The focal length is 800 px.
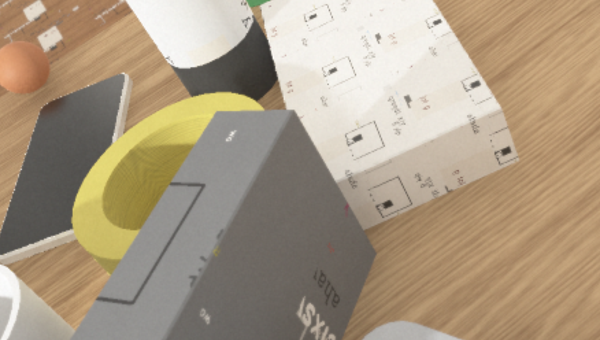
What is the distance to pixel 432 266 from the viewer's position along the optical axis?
34.9 centimetres

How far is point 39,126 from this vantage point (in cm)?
56.8

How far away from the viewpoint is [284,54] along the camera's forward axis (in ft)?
1.474

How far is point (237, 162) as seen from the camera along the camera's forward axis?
0.299m

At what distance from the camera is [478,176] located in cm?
37.0

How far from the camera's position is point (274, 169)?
0.298 m

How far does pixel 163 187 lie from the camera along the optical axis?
444 millimetres

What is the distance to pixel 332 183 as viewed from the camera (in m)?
0.333

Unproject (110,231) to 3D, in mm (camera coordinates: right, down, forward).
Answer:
(-89, 28, 382)

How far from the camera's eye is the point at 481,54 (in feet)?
1.426
